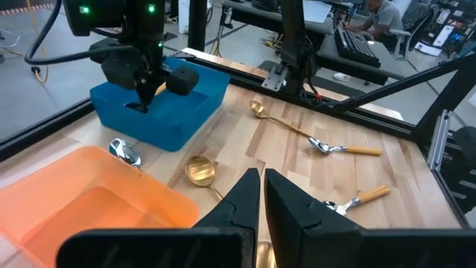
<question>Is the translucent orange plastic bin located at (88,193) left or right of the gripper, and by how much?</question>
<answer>left: 8.8 in</answer>
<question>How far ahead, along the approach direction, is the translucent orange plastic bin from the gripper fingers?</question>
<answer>7.5 in</answer>
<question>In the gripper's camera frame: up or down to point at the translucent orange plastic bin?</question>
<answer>down</answer>
